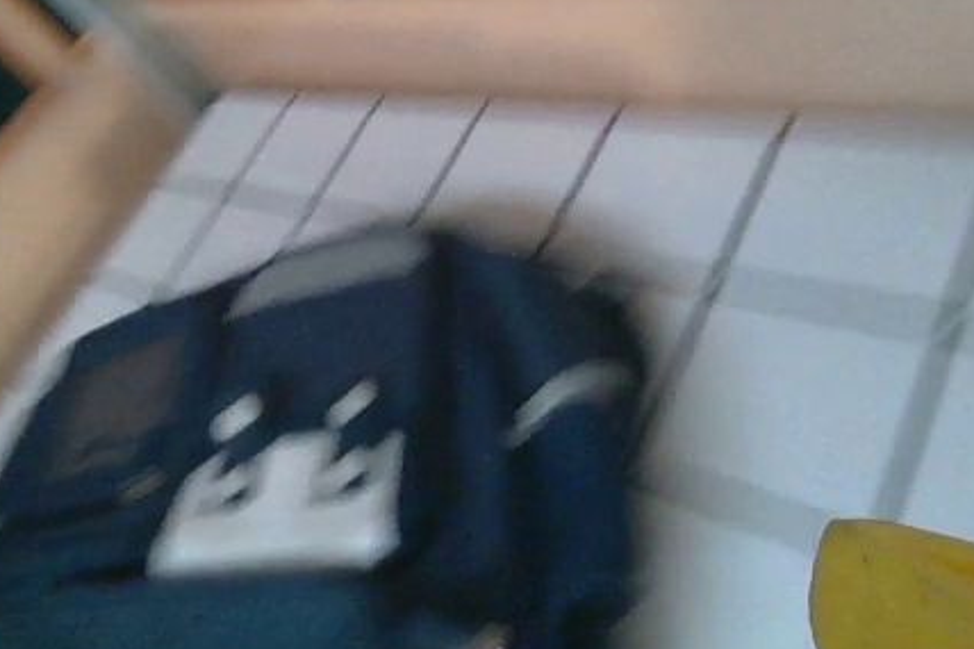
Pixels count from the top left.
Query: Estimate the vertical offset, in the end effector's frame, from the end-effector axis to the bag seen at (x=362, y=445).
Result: Move the gripper 18 centimetres down.
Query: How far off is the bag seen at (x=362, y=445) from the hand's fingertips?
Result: I'd put it at 31 centimetres.
